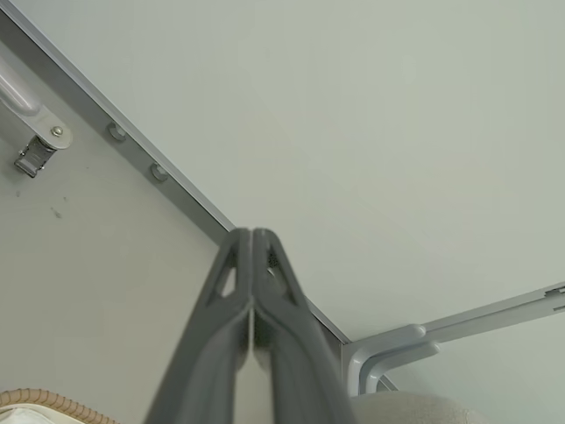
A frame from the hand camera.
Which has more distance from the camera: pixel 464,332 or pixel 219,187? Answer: pixel 464,332
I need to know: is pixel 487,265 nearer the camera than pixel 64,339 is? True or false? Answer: false
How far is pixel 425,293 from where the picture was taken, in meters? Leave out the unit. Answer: 0.83
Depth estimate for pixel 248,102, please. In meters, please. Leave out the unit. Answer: 0.61
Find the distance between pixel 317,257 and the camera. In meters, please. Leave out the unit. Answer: 0.80
